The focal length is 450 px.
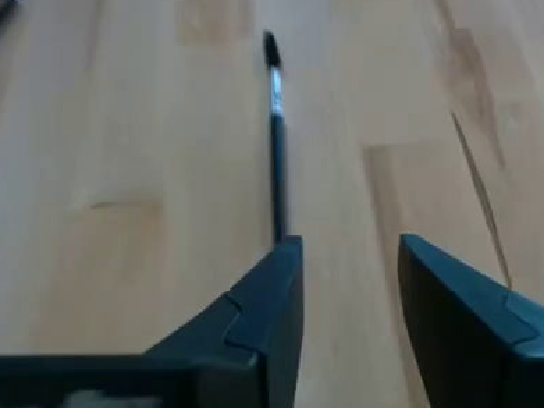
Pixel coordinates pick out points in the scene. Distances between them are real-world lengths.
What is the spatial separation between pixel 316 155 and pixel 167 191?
0.221ft

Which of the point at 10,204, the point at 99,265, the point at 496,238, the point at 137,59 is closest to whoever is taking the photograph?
the point at 496,238

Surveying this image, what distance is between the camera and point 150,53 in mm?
244

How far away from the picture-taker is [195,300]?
0.592 feet

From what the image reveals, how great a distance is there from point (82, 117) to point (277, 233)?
0.391 feet

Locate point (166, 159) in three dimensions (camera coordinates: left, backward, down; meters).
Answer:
(0.048, -0.212, -0.021)

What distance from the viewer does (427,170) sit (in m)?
0.19

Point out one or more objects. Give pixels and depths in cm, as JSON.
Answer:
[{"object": "brush", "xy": [277, 130], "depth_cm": 20.5}]

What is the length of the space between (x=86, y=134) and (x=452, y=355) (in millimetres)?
202

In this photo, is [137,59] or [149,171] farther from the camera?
[137,59]

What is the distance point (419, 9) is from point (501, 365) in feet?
0.71

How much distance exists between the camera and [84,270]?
0.636 ft

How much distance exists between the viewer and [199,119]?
0.22 m

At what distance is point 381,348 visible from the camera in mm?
161

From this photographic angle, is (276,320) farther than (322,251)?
No

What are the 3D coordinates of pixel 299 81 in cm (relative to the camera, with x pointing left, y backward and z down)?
(-1.4, -22.0, -6.0)

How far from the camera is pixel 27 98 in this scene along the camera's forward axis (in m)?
0.24

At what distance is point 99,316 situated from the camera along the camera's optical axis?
18.4 cm
